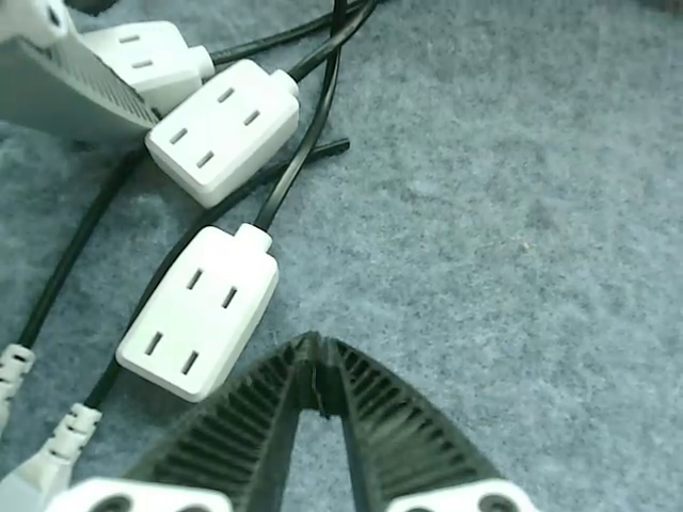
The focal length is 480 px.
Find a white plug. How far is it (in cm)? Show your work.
Pixel: (219, 138)
Edge pixels: (171, 177), (290, 78)
Apparent size = sqrt((290 - 171)^2 + (177 - 78)^2) = 155 px
Physical size: about 5.7 cm
Depth = focal length * physical size / apparent size = 480 * 5.7 / 155 = 17.7 cm
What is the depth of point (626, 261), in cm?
19.1
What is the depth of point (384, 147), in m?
0.192
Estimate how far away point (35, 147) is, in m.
0.172
